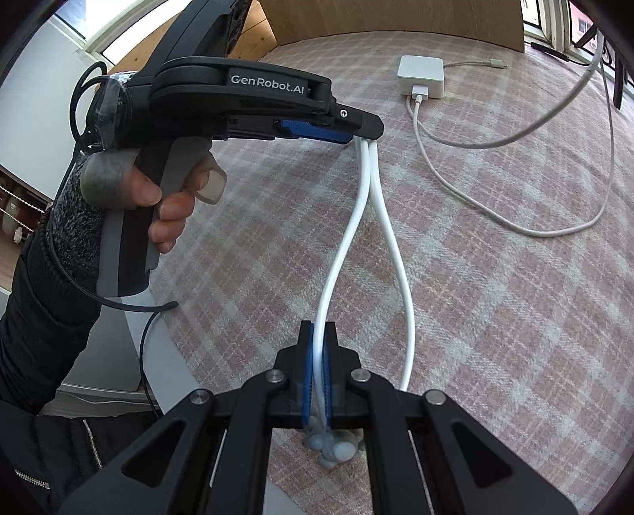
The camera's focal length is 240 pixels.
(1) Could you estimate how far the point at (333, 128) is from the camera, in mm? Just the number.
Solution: 134
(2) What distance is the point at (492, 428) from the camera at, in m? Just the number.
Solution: 0.082
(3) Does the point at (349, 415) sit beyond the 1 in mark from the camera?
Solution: Yes.
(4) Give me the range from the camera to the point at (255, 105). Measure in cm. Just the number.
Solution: 9.0
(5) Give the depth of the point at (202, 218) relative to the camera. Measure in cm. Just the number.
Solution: 24.2
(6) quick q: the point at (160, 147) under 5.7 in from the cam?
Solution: Yes.
